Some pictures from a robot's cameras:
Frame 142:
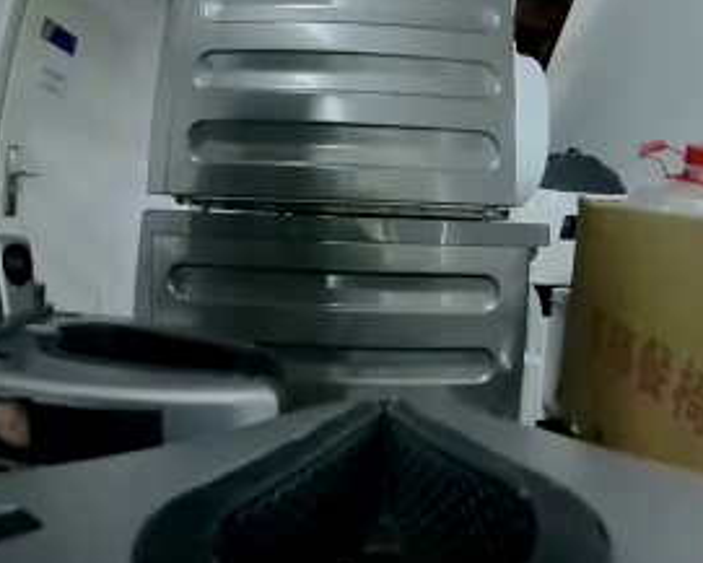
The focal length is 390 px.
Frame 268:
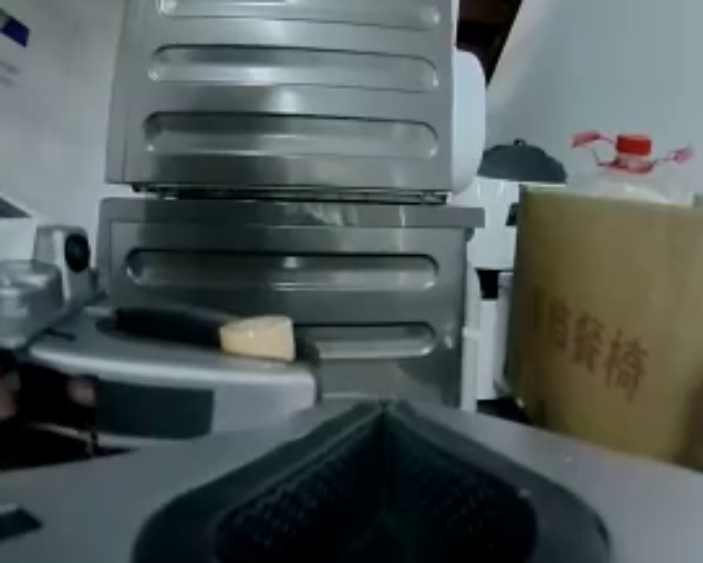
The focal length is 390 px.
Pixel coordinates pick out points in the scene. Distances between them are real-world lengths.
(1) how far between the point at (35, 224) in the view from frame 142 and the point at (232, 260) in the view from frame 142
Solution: Close to 199 cm.
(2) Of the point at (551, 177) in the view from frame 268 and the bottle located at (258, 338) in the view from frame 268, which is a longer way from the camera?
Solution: I'd go with the point at (551, 177) in the view from frame 268.
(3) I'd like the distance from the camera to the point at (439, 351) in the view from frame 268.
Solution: The point at (439, 351) in the view from frame 268 sits about 53 cm away.
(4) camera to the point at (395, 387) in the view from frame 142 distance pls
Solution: Estimated at 48 cm.
